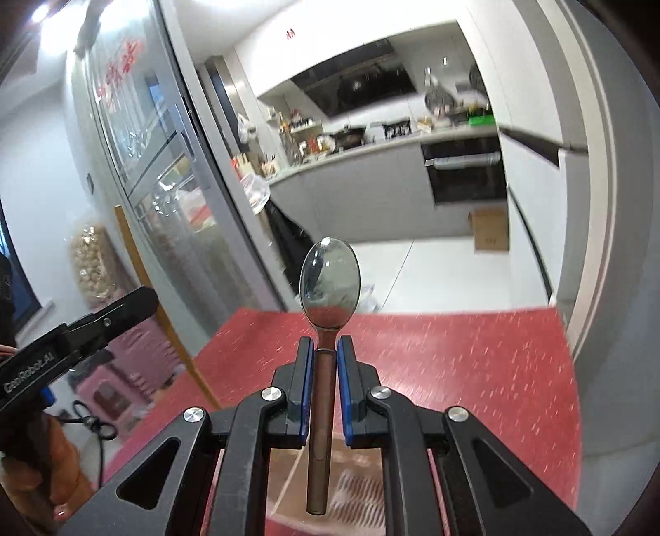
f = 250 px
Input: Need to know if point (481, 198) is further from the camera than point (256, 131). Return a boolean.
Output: False
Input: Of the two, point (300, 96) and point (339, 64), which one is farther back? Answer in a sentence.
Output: The farther one is point (300, 96).
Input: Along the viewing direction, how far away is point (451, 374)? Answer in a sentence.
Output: Its depth is about 30 cm.
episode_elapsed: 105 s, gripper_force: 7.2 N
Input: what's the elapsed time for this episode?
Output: 105 s
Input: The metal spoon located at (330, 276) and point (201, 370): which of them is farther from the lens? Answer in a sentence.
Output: It would be point (201, 370).
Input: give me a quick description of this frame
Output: A gripper with black jaws holds a spoon upright over a red surface, with a white and grey kitchen visible through an open sliding glass door.
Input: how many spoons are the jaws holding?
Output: The jaws are holding one spoon.
